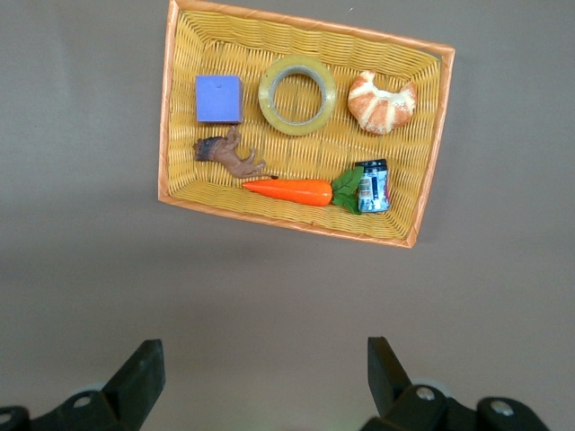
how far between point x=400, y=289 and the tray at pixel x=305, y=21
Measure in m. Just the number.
0.444
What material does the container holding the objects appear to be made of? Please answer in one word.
Wicker
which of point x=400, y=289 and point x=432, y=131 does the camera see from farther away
point x=400, y=289
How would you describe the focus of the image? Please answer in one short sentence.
The objects are in reasonably clear focus.
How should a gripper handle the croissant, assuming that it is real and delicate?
Gently, with light pressure
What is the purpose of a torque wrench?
Tightening fasteners to a set torque
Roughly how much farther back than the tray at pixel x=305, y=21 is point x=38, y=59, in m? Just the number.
0.086
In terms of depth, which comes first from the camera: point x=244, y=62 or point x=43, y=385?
point x=244, y=62
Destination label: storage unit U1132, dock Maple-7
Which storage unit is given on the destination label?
Storage unit U1132
